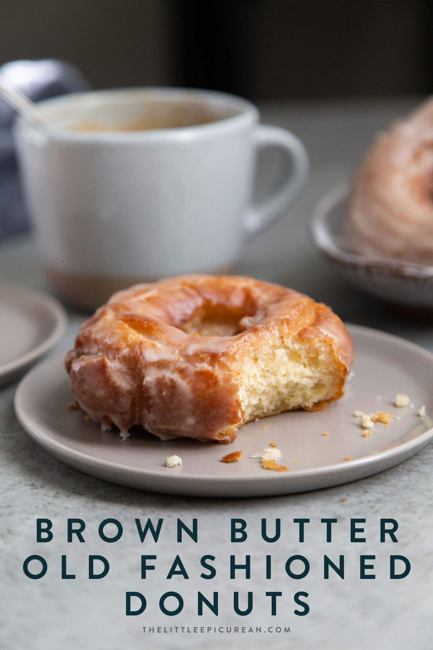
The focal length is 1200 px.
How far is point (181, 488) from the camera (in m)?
0.342
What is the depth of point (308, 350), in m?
0.377
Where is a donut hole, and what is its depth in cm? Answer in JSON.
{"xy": [218, 320], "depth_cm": 40.7}
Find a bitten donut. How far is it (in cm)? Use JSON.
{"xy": [206, 355], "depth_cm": 35.9}
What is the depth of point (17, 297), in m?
0.476
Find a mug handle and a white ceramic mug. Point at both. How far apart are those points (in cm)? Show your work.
Mug handle: pixel (285, 183), depth ≈ 53.1 cm
White ceramic mug: pixel (147, 184), depth ≈ 45.7 cm
Offset in the image plane ≈ 5.8 cm
Depth offset = 53.1 - 45.7 = 7.4 cm
Total distance = sqrt(offset in the image plane^2 + depth offset^2) = sqrt(5.8^2 + 7.4^2) = 9.4 cm
